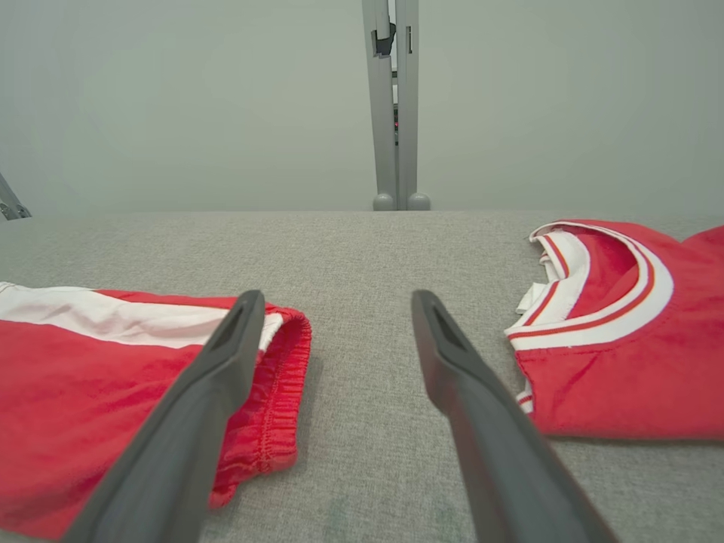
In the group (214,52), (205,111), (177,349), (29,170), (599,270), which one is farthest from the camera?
(29,170)

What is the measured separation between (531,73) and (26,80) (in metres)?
0.90

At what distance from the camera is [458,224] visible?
1.172 feet

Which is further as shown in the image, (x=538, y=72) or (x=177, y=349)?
(x=538, y=72)

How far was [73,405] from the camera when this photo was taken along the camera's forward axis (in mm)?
194

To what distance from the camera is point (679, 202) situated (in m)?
0.59

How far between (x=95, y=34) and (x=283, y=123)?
1.178 ft

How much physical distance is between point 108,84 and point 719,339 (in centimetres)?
85.9

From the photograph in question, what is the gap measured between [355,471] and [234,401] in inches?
4.71

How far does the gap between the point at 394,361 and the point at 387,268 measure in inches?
3.68

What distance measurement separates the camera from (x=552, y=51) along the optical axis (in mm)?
504

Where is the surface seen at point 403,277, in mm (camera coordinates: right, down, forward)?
(31, 4, 286)

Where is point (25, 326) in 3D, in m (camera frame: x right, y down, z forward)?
(-0.251, 0.041, 0.250)

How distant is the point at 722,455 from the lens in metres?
0.17

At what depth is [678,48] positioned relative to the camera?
47.7 cm

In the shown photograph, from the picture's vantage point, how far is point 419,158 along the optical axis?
2.045 feet

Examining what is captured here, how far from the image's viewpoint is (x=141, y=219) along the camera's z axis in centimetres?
42.8

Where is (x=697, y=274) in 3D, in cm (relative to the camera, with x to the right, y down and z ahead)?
(19.0, 0.2, 22.4)

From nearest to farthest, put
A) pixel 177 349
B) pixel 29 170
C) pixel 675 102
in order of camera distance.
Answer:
1. pixel 177 349
2. pixel 675 102
3. pixel 29 170

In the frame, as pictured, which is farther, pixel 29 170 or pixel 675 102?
pixel 29 170

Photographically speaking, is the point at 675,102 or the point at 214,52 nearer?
the point at 675,102

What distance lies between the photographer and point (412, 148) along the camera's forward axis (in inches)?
24.22

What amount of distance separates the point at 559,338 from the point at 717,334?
7.3 centimetres
